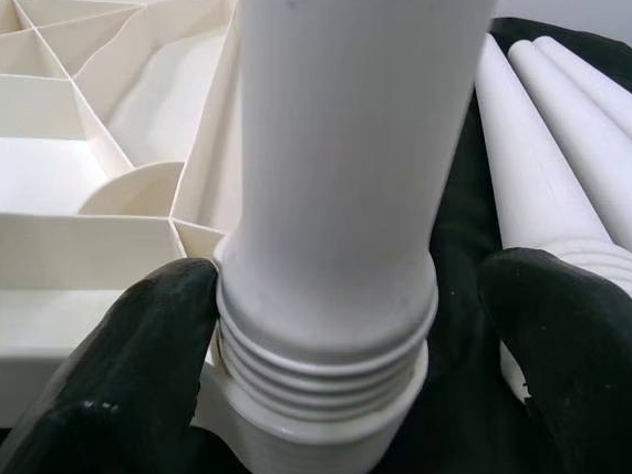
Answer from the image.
### Distance from camera to pixel <594, 157> minus distance to the long white plastic table leg at <339, 166>: what is it? In mm, please.
177 millimetres

### does the camera sit more than 200 millimetres from pixel <395, 353>
(Y/N)
N

### Camera distance of pixel <586, 176>? In mm, please.
231 millimetres

### Pixel <257, 317> is how far from the camera? In mm, please.
77 millimetres

### How far from pixel <594, 157> is the long white plastic table leg at <339, 166>? In mm, please.
231 millimetres

### How far does pixel <586, 176> sit from pixel <331, 322>? In mm, please.
215 millimetres

### At what distance from the camera does pixel <346, 432> appear? In mm, please.
90 millimetres

### i need the depth for pixel <331, 322>
In mm, please.
73 millimetres

